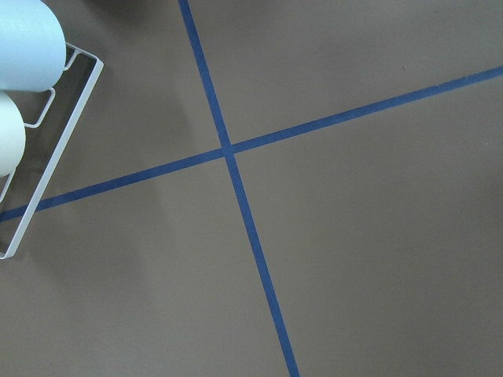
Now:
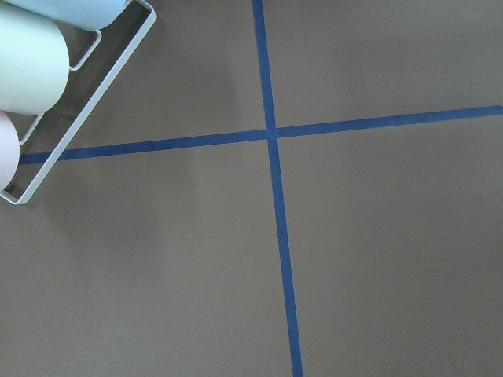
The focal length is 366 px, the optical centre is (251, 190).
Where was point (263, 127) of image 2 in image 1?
[219, 146]
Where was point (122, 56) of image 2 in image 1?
[78, 105]
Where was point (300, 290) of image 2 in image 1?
[281, 290]
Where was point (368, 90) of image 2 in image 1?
[310, 95]
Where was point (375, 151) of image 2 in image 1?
[326, 150]
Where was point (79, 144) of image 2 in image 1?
[53, 192]
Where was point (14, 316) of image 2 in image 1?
[20, 363]
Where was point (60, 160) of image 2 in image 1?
[37, 211]
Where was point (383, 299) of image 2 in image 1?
[359, 285]
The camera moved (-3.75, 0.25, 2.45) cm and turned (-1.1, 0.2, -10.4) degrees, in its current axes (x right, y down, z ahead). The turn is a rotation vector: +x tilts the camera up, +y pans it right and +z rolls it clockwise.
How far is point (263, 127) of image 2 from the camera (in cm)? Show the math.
In image 1: (219, 146)
Lens distortion: small
With the camera's turn undone = (219, 146) rotated by (1.1, -0.2, 10.4) degrees = (227, 134)
Disparity in x = 227 − 263 = -36 px
Pixels from centre = 227 − 251 = -24 px
Depth = (focal length × move right − pixels from centre × move ahead) ÷ disparity = (366 × (-3.75) − (-24) × 2.45) ÷ (-36) = (-1372.5 − (-58.8)) ÷ (-36) = -1313.7 ÷ (-36) = 36.5 cm
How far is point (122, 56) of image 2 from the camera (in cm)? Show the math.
In image 1: (78, 105)
Lens distortion: small
With the camera's turn undone = (78, 105) rotated by (1.1, -0.2, 10.4) degrees = (94, 67)
Disparity in x = 94 − 122 = -28 px
Pixels from centre = 94 − 251 = -157 px
Depth = (focal length × move right − pixels from centre × move ahead) ÷ disparity = (366 × (-3.75) − (-157) × 2.45) ÷ (-28) = (-1372.5 − (-384.65)) ÷ (-28) = -987.85 ÷ (-28) = 35.3 cm
